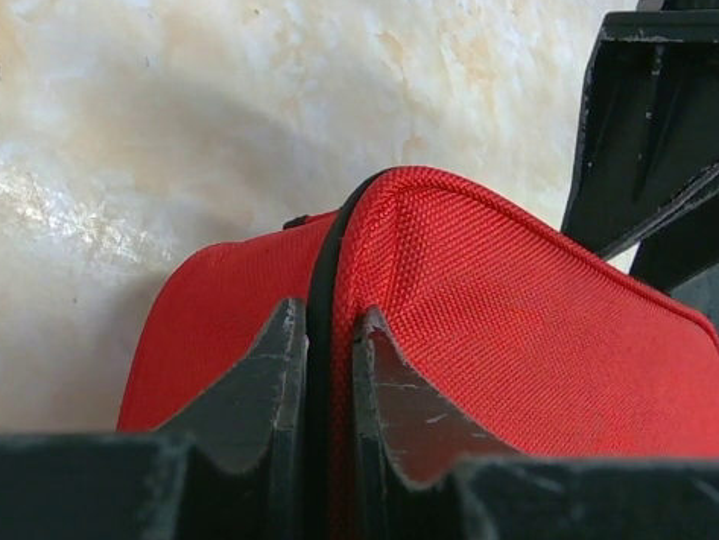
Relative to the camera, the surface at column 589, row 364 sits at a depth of 0.208 meters.
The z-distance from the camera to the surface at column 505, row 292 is 0.181 meters.
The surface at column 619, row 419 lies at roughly 0.219 meters from the camera.
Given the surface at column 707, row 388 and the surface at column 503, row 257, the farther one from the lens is the surface at column 707, row 388.
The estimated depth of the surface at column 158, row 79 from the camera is 0.247 meters.
